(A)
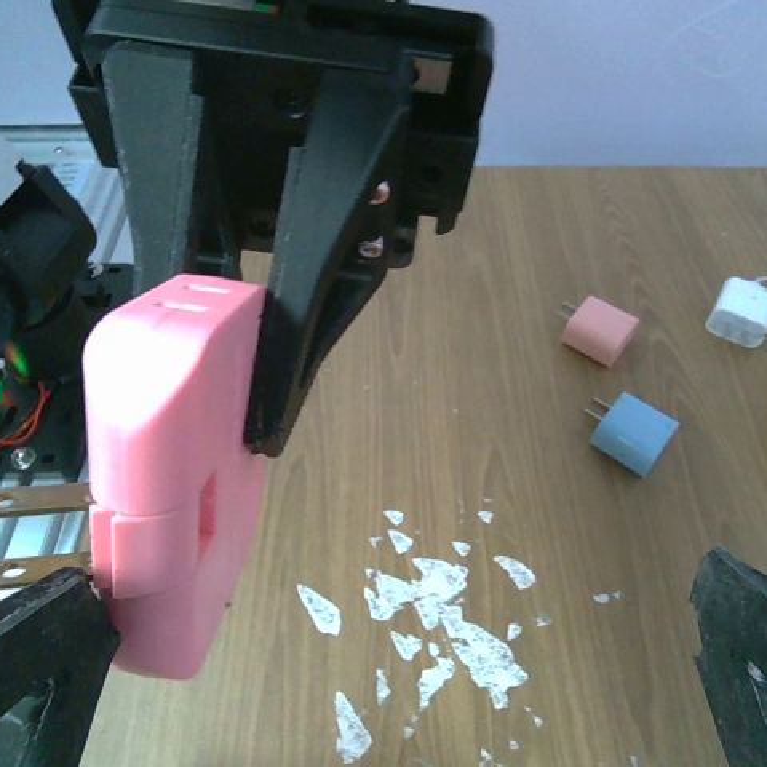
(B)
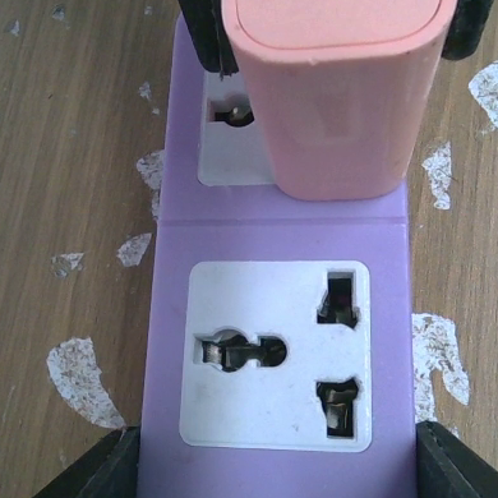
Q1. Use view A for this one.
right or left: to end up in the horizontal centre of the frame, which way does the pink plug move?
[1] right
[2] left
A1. 2

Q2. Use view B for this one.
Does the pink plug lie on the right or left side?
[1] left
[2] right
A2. 2

